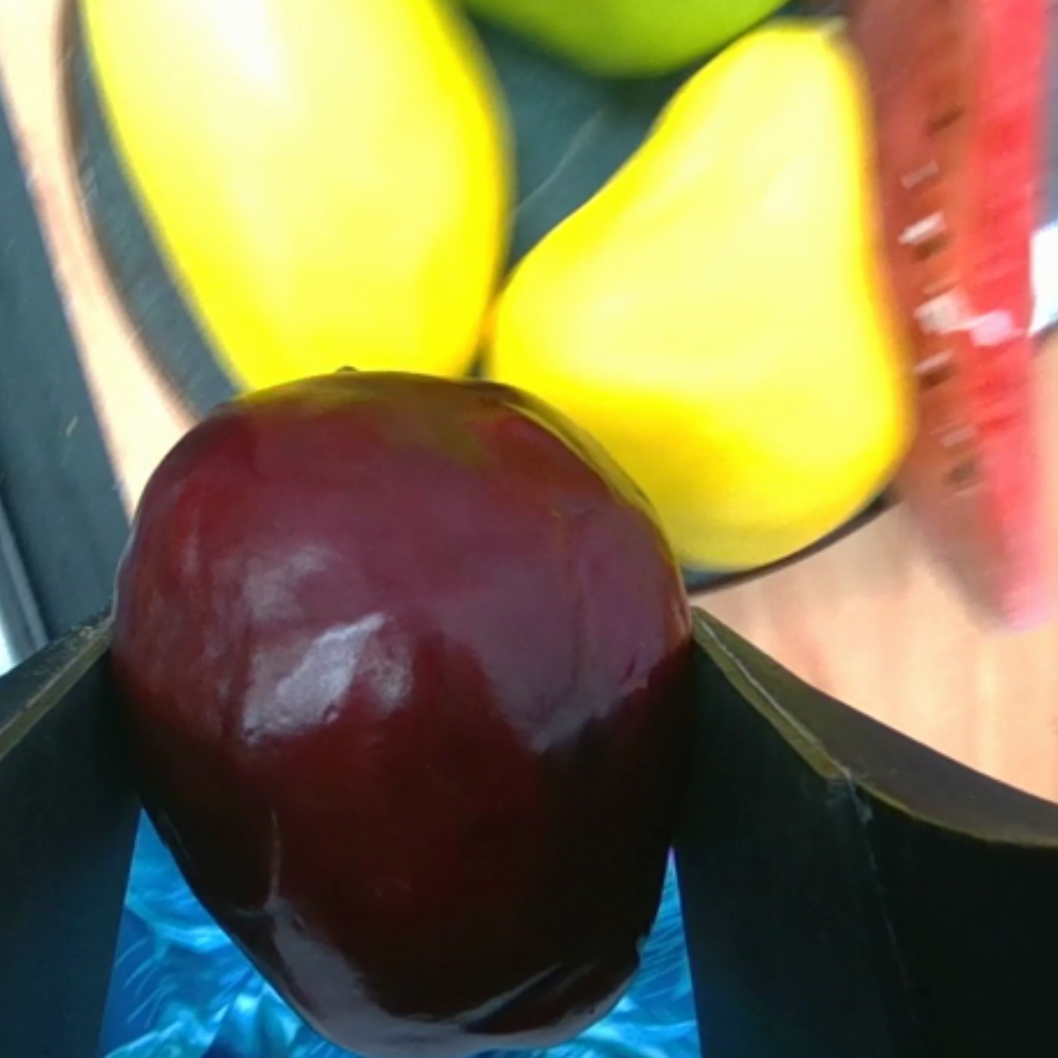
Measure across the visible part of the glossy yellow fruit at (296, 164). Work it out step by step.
True size ≈ 6.6 cm
Edge pixels: (131, 176), (509, 150)
Size in the image = √((509 - 131)² + (176 - 150)²) = 379 px
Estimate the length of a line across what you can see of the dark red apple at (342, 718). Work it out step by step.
True size ≈ 6.5 cm
Edge pixels: (126, 718), (687, 718)
Size in the image = 687 - 126 = 561 px
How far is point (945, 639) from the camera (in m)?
0.260
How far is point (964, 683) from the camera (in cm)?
26.5
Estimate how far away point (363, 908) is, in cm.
10.3
